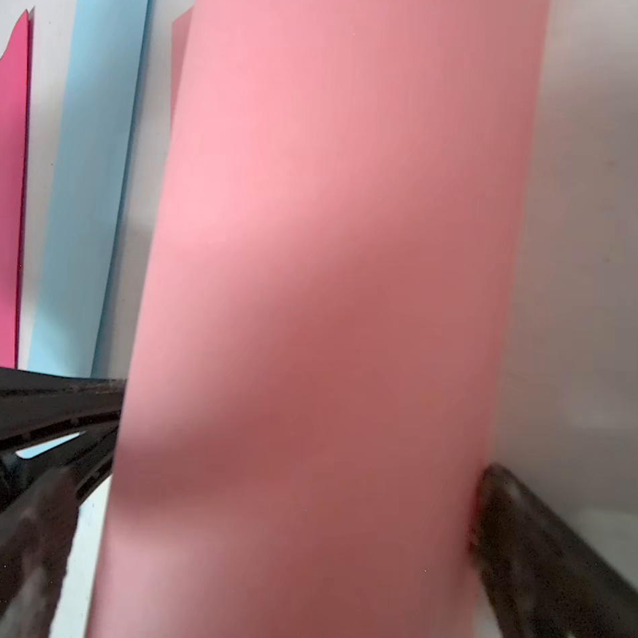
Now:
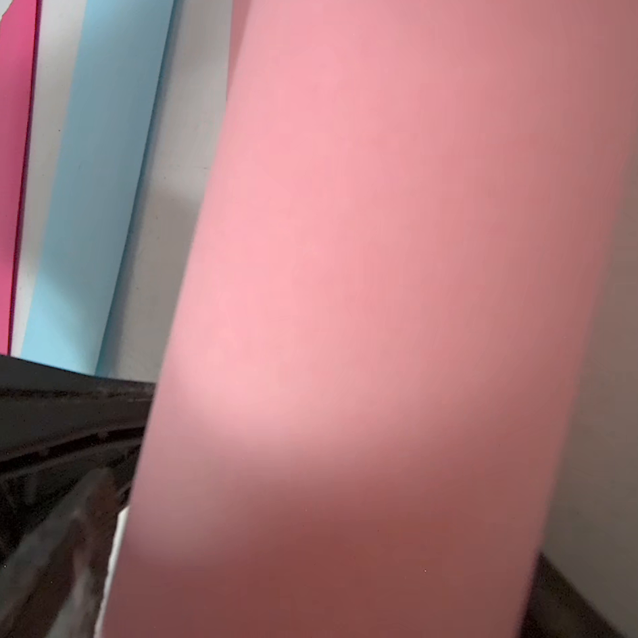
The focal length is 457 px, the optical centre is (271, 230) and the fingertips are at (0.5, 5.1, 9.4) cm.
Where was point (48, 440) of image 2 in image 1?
[30, 426]
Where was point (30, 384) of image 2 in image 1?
[14, 385]
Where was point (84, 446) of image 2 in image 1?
[58, 430]
